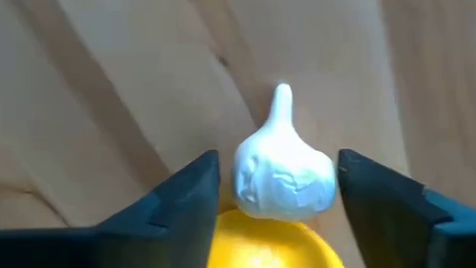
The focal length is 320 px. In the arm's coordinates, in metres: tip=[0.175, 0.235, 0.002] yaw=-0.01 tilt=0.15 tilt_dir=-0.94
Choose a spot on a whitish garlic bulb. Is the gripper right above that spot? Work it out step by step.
Whitish garlic bulb: pixel (283, 172)
Going straight down, the gripper lands at: (285, 163)
Gap right in the image ≈ -0.004 m
Gap up in the image ≈ 0.011 m, after correcting for the viewing angle (in raw pixels, the point is below the landing spot)
Image right, in the arm's axes = (cos(yaw), sin(yaw)) = (cos(-0.01), sin(-0.01)) = (1.000, -0.010)
Image up, in the arm's axes = (-sin(yaw), cos(yaw)) = (0.010, 1.000)
Move = gap right × image right + gap up × image up = -0.004 × (1.000, -0.010) + 0.011 × (0.010, 1.000) = (-0.004, 0.011) m
New position = tip + move = (0.175, 0.235) + (-0.004, 0.011) = (0.171, 0.246) m
Distance to move = √((-0.004)² + 0.011²) = 0.012 m
Lined up (within 0.02 m)? 0.012 < 0.02, so yes
